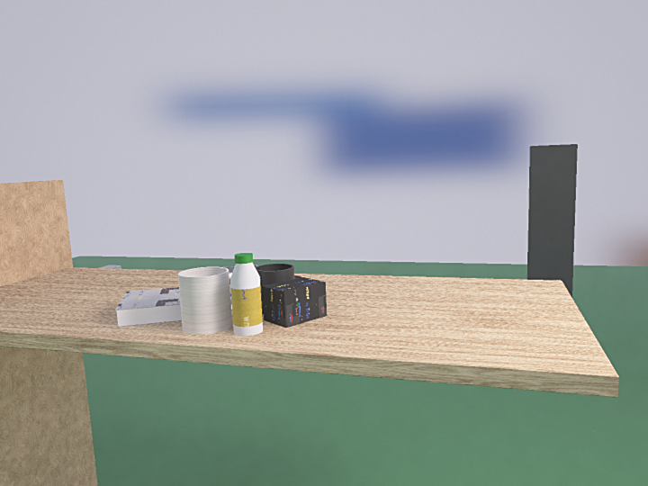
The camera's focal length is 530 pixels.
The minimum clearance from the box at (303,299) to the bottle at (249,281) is 1.1 in.
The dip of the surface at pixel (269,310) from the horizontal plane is 90°.
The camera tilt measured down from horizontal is 9°.
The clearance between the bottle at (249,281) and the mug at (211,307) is 0.6 in.
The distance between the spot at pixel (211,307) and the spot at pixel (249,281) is 3.3 in.
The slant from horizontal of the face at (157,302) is 2°.
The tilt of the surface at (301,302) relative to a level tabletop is 90°.
